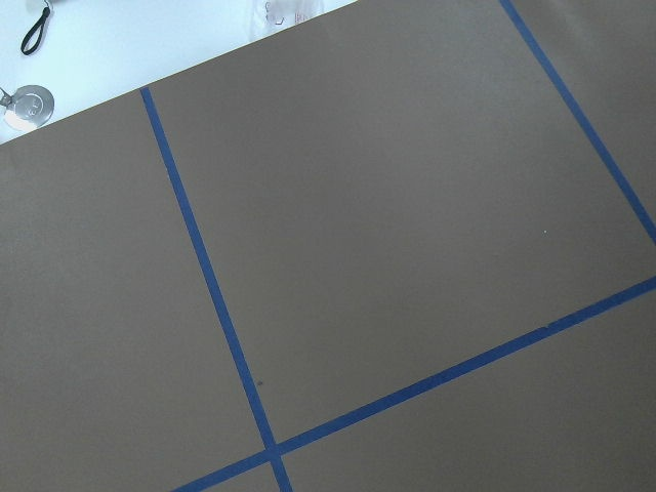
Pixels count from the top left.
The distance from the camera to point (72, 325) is 46.3 centimetres.
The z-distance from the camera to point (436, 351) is 43.5 centimetres.
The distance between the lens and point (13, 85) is 65.6 centimetres.
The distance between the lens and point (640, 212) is 45.5 centimetres.
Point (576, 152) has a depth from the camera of 47.4 centimetres.
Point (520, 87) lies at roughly 49.5 centimetres from the camera.
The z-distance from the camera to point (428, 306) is 44.5 centimetres.
